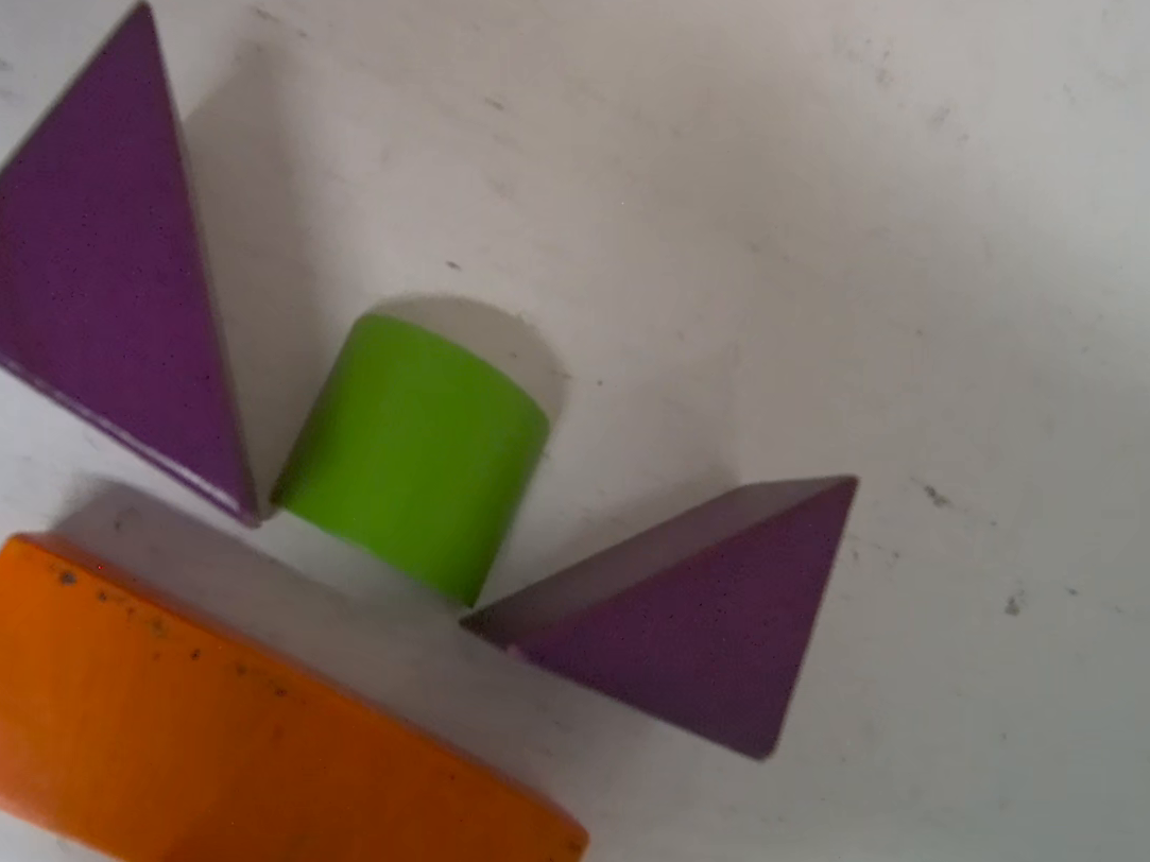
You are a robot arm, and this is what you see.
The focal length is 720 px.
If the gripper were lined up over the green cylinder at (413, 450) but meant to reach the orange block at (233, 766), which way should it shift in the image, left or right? left
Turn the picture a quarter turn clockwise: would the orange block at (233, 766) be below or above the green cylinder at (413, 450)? above
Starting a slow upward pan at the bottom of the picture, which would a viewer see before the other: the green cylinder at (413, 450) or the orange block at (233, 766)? the orange block
